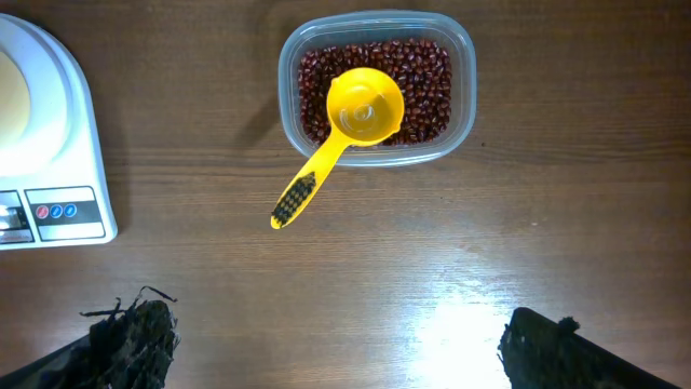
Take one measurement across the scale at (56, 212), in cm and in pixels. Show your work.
Physical size ≈ 20.1 cm
Edges: (58, 41), (58, 245)
Size in the image = 245 − 41 = 204 px
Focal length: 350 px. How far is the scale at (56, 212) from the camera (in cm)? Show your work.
Distance = focal length × physical size ÷ size in the image = 350 × 20.1 ÷ 204 = 34.5 cm
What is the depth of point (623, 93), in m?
0.36
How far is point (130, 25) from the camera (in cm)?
34.1
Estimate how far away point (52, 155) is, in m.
0.33
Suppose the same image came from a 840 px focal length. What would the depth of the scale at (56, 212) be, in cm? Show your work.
Distance = focal length × physical size ÷ size in the image = 840 × 20.1 ÷ 204 = 82.8 cm
